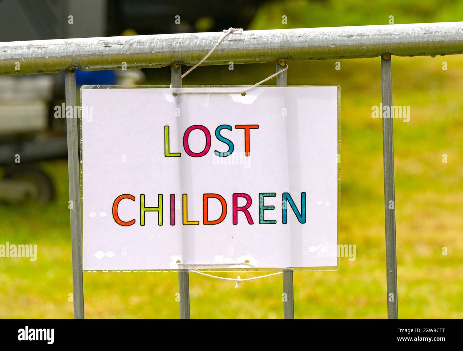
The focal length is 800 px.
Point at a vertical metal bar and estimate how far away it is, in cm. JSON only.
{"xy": [388, 186], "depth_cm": 91.8}
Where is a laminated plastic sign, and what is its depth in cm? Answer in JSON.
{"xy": [211, 178], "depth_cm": 91.0}
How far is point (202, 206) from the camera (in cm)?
91.4
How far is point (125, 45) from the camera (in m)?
0.907
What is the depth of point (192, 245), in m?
0.917
